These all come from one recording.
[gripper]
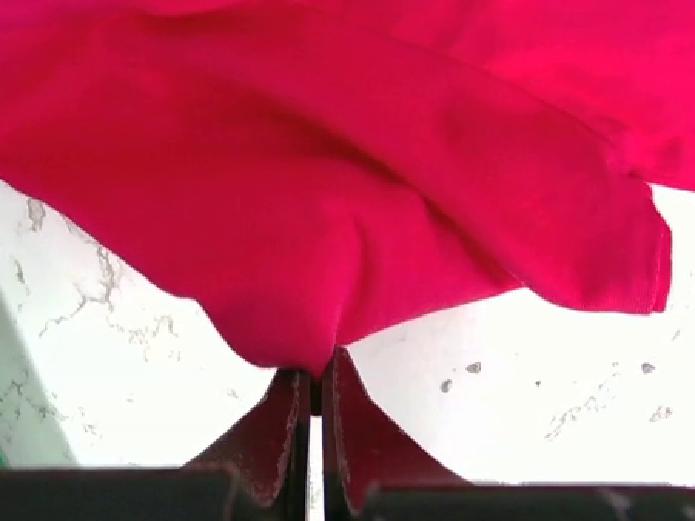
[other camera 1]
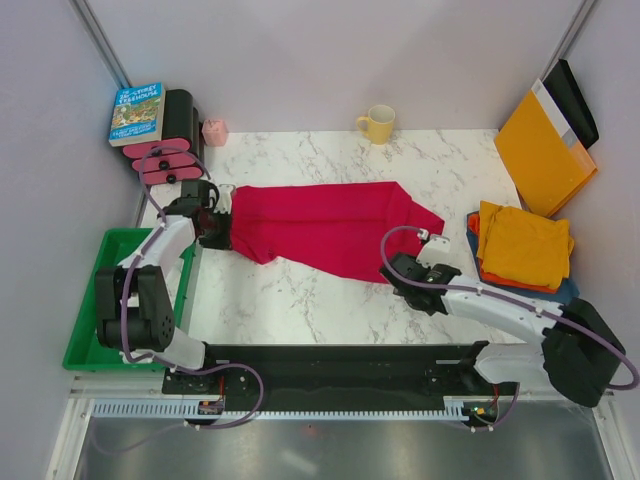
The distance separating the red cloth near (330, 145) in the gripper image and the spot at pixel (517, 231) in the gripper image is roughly 0.06 m.
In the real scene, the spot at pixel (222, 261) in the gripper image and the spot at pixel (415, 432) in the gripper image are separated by 0.11 m, point to point.
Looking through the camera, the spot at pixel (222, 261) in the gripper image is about 0.17 m away.
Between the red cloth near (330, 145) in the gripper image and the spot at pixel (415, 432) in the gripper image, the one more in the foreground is the red cloth near (330, 145) in the gripper image.
